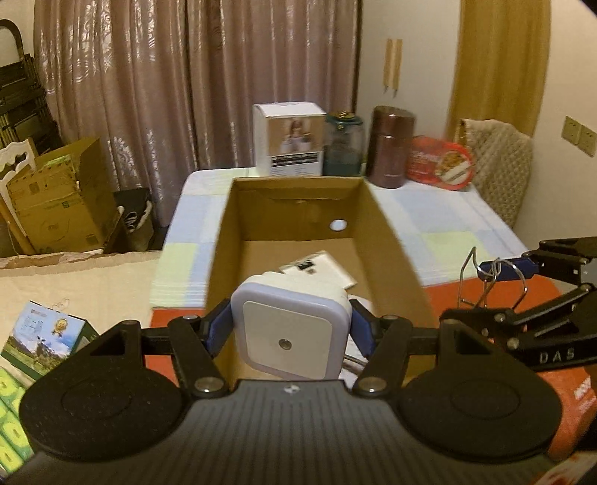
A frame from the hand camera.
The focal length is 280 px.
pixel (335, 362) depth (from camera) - 12.2 cm.
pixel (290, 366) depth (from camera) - 13.2 cm.
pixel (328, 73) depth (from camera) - 134.2 cm.
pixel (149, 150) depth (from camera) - 141.8 cm.
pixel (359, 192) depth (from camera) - 44.7 cm.
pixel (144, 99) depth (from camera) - 121.6 cm.
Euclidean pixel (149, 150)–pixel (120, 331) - 163.2 cm.
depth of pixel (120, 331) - 8.1 cm.
